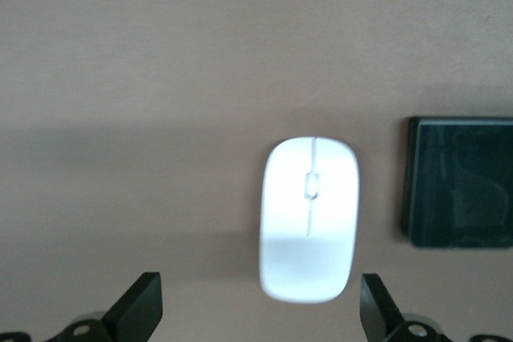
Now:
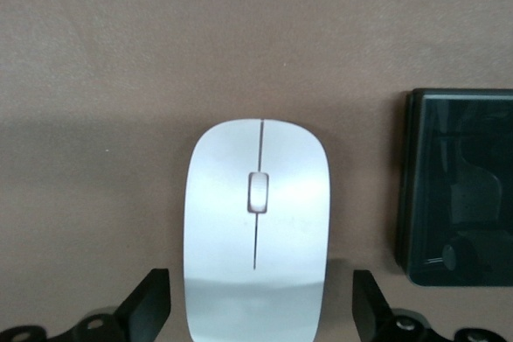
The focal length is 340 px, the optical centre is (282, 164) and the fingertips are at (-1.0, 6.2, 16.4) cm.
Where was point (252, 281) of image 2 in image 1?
[306, 242]
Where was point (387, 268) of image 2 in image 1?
[395, 239]
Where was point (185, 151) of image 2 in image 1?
[260, 157]
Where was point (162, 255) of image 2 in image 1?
[238, 226]
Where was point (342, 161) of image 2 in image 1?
[364, 163]
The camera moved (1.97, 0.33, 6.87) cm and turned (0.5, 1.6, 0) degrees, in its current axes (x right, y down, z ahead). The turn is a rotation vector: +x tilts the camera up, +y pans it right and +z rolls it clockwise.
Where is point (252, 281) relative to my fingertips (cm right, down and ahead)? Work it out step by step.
Same point in image 1: (306, 242)
Lens distortion: small
With the camera's turn undone = (306, 242) rotated by (-0.5, -1.6, 0) degrees = (297, 245)
Shift in x = 297 - 252 = 45 px
Pixels from centre = 297 - 282 = 15 px
Depth = (focal length * move right - pixels from centre * move ahead) / shift = (340 * 1.97 - 15 * 6.87) / 45 = (669.8 - 103.05) / 45 = 566.75 / 45 = 12.6 cm
Right of the camera = (x - centre x) * depth / focal length = (252 - 282) * 12.6 / 340 = -1.1 cm
Down from the camera = (y - centre y) * depth / focal length = (281 - 164) * 12.6 / 340 = 4.3 cm
From the fingertips = (right, down, depth) - fingertips = (-1.1, 4.3, 12.6) - (-1.0, 6.2, 16.4) = (-0.1, -1.9, -3.8) cm
Would the fingertips close on that exact spot? no
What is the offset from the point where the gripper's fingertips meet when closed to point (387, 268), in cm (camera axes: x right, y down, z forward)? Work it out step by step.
Same point in image 1: (395, 239)
Lens distortion: small
With the camera's turn undone = (395, 239) rotated by (-0.5, -1.6, 0) degrees = (385, 241)
Shift in y = 241 - 268 = -27 px
Pixels from centre = 241 - 164 = 77 px
Depth = (focal length * move down - pixels from centre * move ahead) / shift = (340 * 0.33 - 77 * 6.87) / (-27) = (112.2 - 528.99) / (-27) = -416.79 / (-27) = 15.4 cm
Right of the camera = (x - centre x) * depth / focal length = (387 - 282) * 15.4 / 340 = 4.8 cm
Down from the camera = (y - centre y) * depth / focal length = (268 - 164) * 15.4 / 340 = 4.7 cm
From the fingertips = (right, down, depth) - fingertips = (4.8, 4.7, 15.4) - (-1.0, 6.2, 16.4) = (5.8, -1.5, -1.0) cm
Would the fingertips close on that exact spot? no
